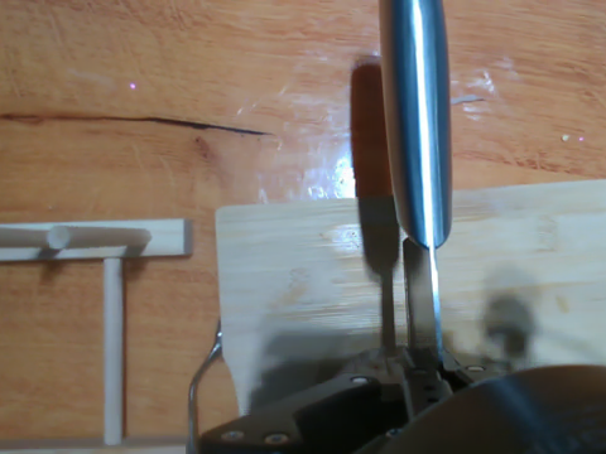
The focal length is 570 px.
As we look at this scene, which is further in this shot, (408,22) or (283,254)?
(283,254)

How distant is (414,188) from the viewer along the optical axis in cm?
17.3

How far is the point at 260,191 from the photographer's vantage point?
0.323m

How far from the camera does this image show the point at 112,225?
0.310 metres

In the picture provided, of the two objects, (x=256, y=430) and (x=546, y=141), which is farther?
(x=546, y=141)

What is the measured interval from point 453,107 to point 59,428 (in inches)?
11.09

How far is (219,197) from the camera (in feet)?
1.060

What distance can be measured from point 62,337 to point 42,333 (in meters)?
0.011

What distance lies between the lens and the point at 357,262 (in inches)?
11.86

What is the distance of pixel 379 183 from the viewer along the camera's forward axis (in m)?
0.321

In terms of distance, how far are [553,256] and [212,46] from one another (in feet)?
0.724

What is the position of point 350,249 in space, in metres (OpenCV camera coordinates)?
(0.025, 0.012, 0.302)

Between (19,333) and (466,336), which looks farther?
(19,333)

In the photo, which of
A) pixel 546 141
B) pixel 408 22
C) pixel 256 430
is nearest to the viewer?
pixel 256 430

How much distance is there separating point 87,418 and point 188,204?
0.129m

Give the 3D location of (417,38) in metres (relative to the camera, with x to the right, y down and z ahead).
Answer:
(0.034, -0.056, 0.169)

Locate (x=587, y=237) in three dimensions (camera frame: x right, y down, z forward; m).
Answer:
(0.151, 0.006, 0.297)

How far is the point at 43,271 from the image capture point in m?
0.323

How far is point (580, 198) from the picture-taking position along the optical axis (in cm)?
29.8

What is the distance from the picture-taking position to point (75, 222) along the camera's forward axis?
0.315 meters

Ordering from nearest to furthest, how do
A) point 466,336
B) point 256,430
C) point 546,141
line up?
point 256,430 < point 466,336 < point 546,141

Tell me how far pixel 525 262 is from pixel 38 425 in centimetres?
27.8

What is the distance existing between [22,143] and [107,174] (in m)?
0.051
